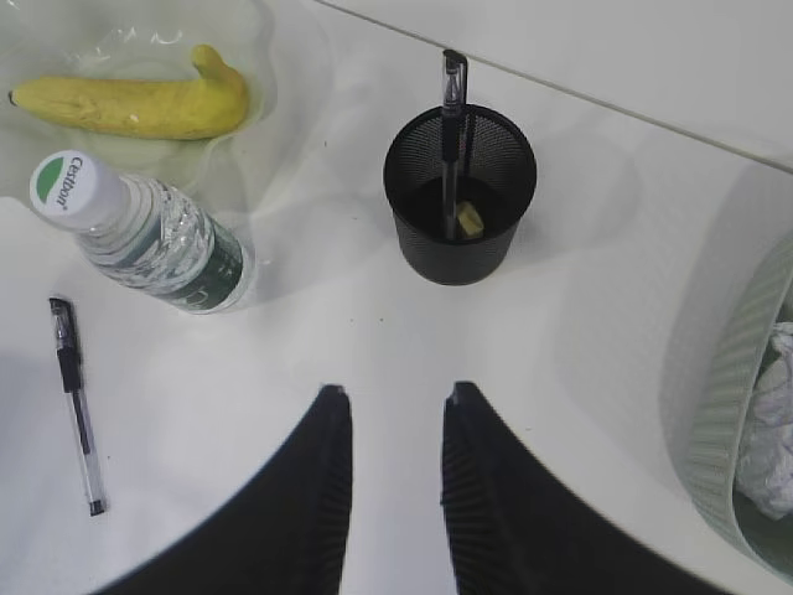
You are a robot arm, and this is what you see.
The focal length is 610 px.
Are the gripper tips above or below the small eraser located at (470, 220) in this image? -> Below
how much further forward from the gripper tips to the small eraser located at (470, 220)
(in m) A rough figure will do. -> About 0.27 m
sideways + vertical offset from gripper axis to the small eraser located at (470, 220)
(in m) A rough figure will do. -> Right by 0.05 m, down by 0.06 m
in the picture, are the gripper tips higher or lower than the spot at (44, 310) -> Lower
